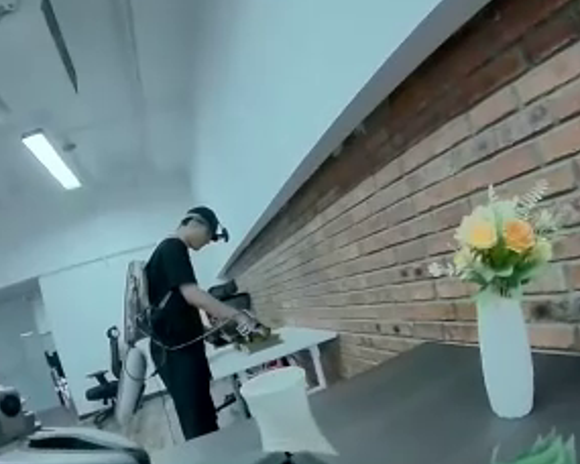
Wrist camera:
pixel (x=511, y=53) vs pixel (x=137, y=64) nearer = Pixel (x=511, y=53).
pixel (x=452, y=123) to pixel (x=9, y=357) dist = 5.70 m.
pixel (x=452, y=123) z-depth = 0.67 m.
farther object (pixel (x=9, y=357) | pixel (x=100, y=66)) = Pixel (x=9, y=357).
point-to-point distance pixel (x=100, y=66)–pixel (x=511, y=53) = 2.89 m.
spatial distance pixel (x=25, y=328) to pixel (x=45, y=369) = 0.69 m.
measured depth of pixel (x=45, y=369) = 3.54 m.
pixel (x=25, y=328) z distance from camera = 3.59 m.
